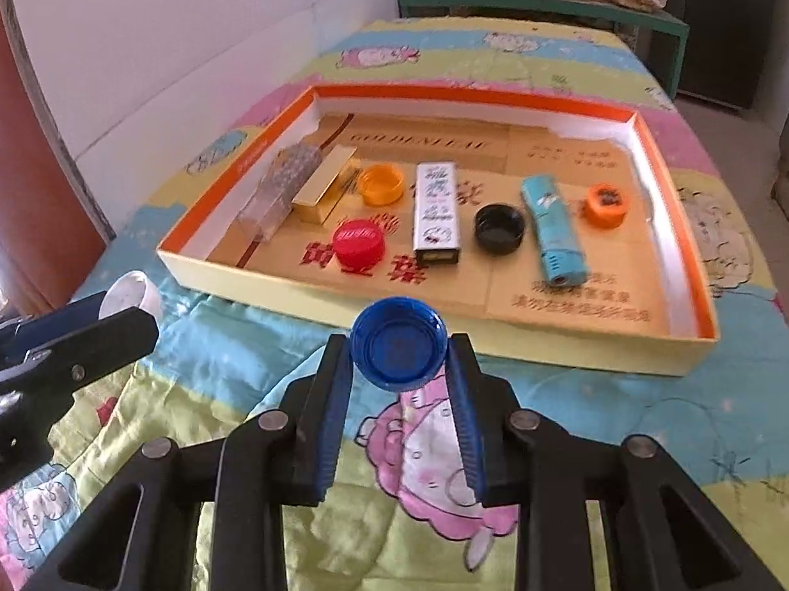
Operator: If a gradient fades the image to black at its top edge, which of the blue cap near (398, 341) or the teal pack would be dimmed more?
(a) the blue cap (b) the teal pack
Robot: b
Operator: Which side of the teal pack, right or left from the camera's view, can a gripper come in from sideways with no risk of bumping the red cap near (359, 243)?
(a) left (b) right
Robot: b
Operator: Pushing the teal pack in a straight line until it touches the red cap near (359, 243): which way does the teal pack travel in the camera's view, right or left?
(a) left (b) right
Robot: a
